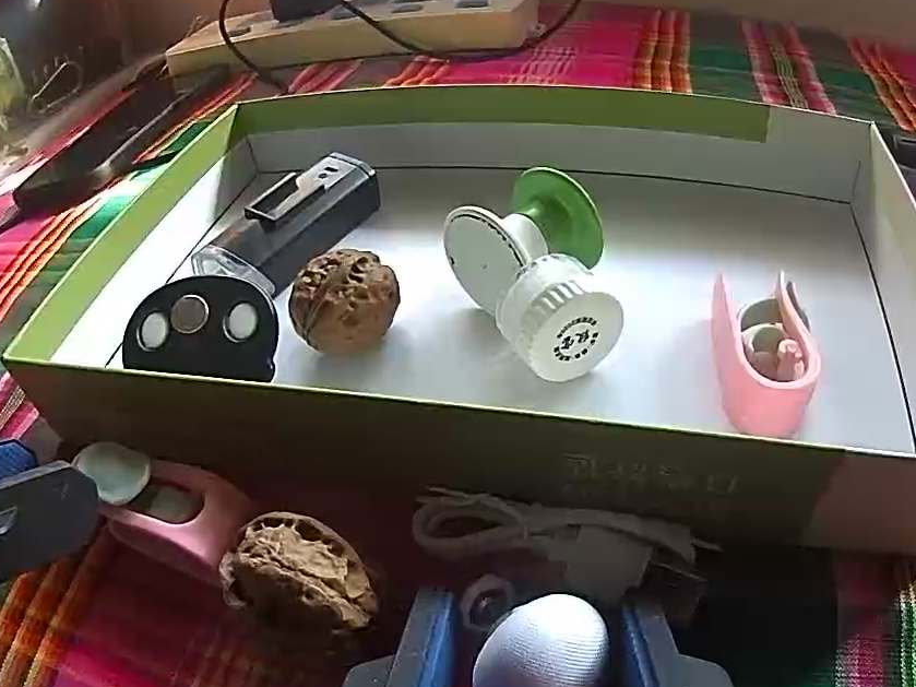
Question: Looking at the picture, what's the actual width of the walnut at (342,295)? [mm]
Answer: 29 mm

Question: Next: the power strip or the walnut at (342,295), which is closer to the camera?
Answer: the walnut

